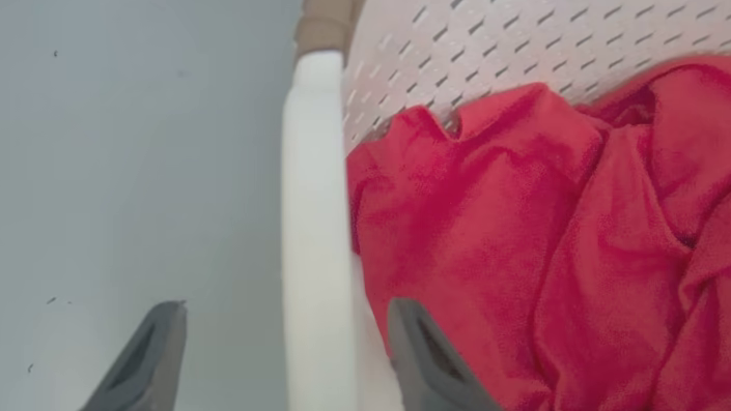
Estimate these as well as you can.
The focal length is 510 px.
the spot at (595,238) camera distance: 8.5 inches
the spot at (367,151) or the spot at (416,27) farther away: the spot at (367,151)
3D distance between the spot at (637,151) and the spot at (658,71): 1.7 inches
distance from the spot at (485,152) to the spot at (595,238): 2.2 inches
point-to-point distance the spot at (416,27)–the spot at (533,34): 2.2 inches
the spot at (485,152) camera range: 9.2 inches
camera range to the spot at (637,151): 8.5 inches
